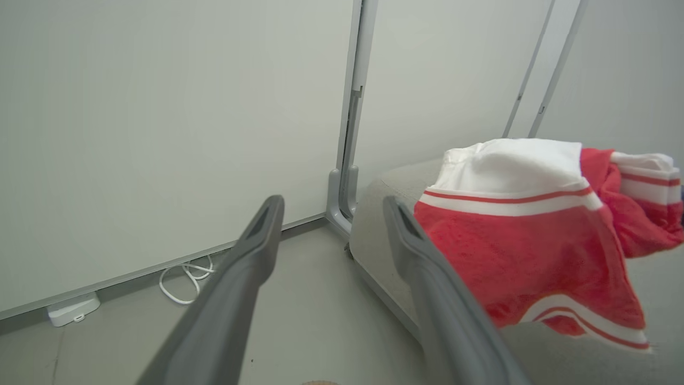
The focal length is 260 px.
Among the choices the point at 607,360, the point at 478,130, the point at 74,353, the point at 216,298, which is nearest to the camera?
the point at 216,298

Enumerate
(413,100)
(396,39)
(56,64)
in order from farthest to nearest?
(413,100) > (396,39) > (56,64)

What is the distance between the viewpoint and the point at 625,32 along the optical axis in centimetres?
96.3

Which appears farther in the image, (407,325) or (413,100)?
(413,100)

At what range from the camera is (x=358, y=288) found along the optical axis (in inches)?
29.11

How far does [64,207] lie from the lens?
48.5 centimetres

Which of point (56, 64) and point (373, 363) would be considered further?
point (373, 363)

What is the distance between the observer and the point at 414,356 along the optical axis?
57.9 cm

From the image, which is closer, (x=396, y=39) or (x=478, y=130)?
(x=396, y=39)

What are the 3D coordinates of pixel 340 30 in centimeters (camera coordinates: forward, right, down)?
(66.5, -0.4, -39.8)

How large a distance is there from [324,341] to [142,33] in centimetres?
72.2

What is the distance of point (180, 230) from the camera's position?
64.5 cm

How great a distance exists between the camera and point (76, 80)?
0.422m

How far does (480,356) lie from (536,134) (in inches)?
65.65

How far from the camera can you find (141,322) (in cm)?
58.6

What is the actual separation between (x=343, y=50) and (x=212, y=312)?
0.746 meters

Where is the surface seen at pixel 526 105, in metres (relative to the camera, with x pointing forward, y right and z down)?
(1.349, 0.977, -0.421)

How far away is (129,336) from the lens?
1.826 feet

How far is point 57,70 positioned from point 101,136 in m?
0.123

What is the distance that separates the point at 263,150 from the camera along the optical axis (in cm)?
68.5

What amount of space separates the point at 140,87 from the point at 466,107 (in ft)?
3.744

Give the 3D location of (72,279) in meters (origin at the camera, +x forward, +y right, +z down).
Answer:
(0.542, -0.593, 0.210)

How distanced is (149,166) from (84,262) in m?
0.261
